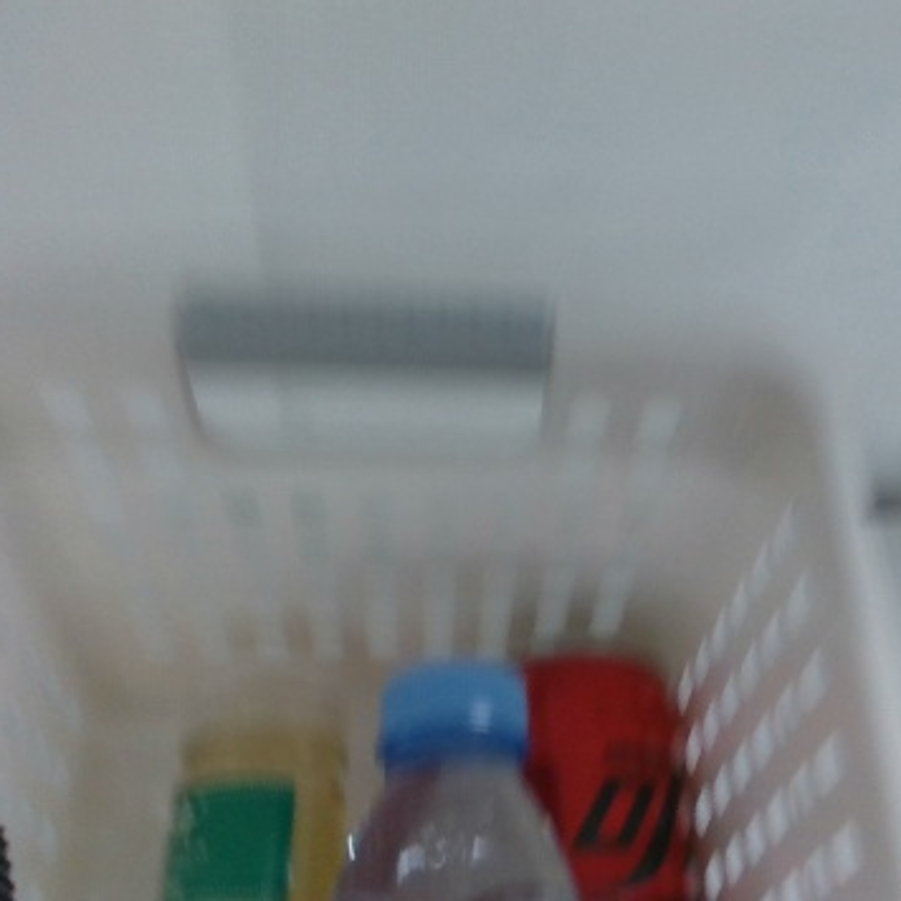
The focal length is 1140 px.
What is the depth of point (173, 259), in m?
0.26
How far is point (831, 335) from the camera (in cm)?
29.9
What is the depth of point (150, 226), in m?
0.25
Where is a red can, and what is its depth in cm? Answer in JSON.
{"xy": [601, 765], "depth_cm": 31.0}
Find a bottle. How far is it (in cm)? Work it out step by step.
Pixel: (256, 833)
Endpoints: (178, 789), (339, 793)
Size in the image = √((339 - 178)² + (793 - 789)²) = 161 px
True size ≈ 4.3 cm
Depth = focal length × true size / size in the image = 1140 × 4.3 / 161 = 30.4 cm
